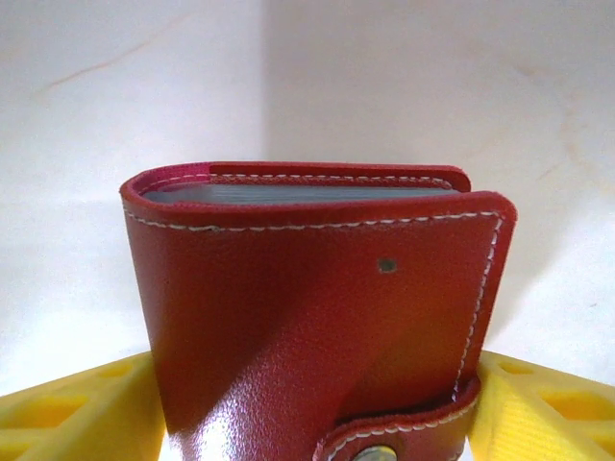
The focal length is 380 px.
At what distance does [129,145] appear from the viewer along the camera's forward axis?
0.093m

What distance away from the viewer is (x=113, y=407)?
6.8 centimetres

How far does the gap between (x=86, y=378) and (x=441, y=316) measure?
0.071 meters

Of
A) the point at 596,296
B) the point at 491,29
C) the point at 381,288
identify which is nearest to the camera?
the point at 381,288

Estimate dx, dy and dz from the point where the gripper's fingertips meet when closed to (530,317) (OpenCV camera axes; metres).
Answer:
(0.071, -0.006, 0.029)

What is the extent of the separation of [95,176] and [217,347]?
60 mm

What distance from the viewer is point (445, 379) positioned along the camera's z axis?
7.4 centimetres

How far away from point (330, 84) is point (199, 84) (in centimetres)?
3.1

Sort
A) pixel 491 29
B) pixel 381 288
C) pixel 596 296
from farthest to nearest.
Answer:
1. pixel 596 296
2. pixel 491 29
3. pixel 381 288

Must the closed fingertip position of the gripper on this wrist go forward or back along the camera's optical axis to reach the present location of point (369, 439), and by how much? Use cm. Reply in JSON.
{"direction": "back", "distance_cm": 2.4}

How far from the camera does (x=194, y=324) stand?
64 millimetres

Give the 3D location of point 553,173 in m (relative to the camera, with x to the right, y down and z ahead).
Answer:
(0.069, -0.016, 0.104)

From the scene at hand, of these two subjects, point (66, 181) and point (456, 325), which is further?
point (66, 181)

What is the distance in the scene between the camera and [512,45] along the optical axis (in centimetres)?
9.1

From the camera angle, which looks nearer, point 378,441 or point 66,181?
point 378,441

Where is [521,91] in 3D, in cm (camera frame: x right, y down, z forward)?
(5.4, -3.5, 9.6)

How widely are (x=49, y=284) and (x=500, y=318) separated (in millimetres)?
137

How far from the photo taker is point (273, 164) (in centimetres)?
7.8

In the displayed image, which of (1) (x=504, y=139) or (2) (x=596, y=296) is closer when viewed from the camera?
(1) (x=504, y=139)

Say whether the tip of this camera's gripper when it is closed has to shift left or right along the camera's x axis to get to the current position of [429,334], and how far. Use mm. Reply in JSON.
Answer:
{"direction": "right", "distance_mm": 21}

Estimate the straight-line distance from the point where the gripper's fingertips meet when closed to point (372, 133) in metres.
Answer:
0.062

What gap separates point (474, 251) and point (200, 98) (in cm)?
7.0

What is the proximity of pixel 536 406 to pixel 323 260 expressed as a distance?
0.044m

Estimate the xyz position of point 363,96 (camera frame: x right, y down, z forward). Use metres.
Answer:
(0.014, -0.033, 0.093)

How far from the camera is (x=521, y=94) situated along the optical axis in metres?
0.096

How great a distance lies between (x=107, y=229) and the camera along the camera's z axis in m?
0.101

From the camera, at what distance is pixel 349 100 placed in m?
0.093
